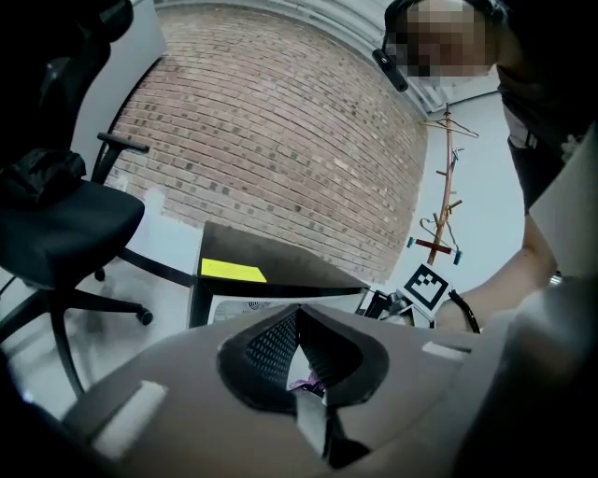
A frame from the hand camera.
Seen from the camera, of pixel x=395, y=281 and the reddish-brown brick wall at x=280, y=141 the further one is pixel x=395, y=281.
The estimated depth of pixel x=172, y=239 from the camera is 63.6 centimetres.
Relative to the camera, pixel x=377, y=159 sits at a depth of 94.3 centimetres.
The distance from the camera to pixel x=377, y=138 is 91.2 centimetres.
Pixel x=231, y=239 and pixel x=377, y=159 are 117.4 centimetres apart.
